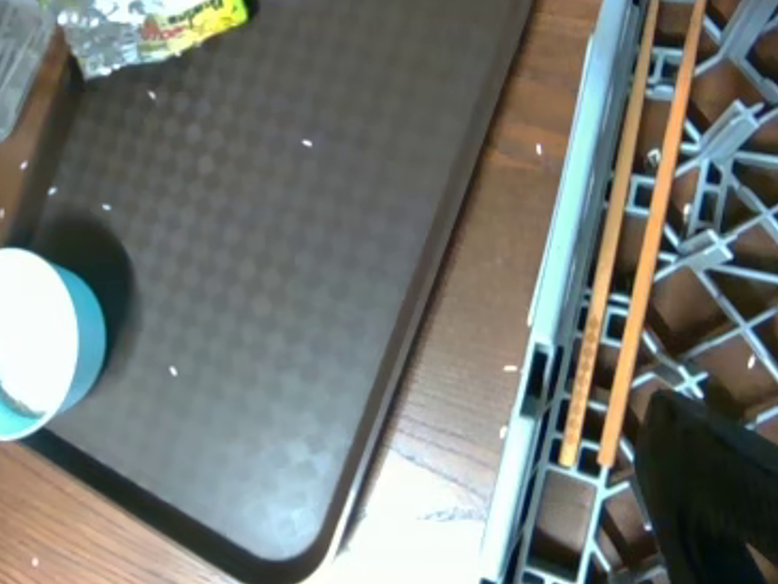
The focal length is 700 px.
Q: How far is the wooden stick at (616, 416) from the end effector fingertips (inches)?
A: 2
